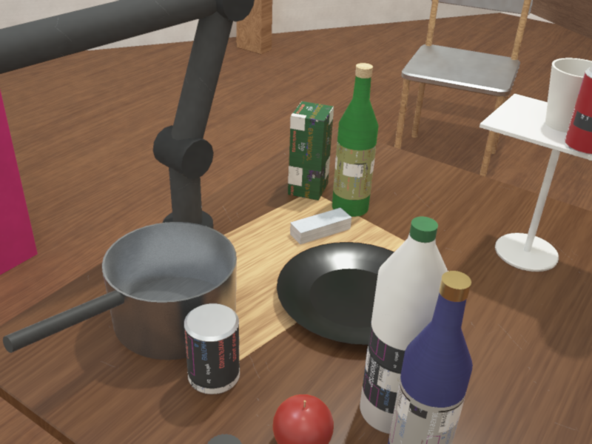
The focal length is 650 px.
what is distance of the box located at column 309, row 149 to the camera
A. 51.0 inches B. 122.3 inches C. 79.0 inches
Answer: A. 51.0 inches
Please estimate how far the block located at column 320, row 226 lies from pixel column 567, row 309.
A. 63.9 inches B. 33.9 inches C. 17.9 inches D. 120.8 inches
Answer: C. 17.9 inches
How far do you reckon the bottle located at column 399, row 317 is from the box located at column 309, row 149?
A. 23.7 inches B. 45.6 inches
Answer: A. 23.7 inches
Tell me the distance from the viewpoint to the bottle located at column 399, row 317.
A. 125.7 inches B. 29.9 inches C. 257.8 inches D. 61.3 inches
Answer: B. 29.9 inches
